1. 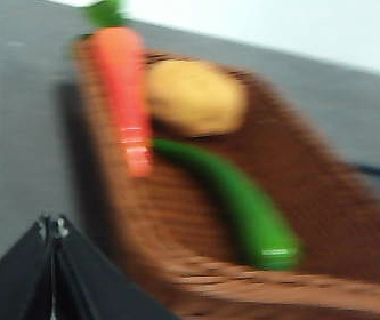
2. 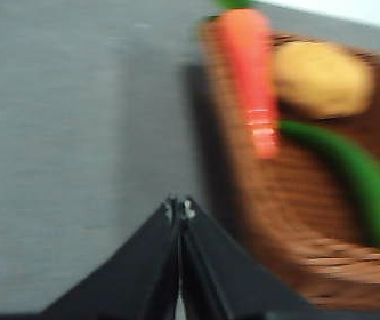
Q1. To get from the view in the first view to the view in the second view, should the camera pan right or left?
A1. left

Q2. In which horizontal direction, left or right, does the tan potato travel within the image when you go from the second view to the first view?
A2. left

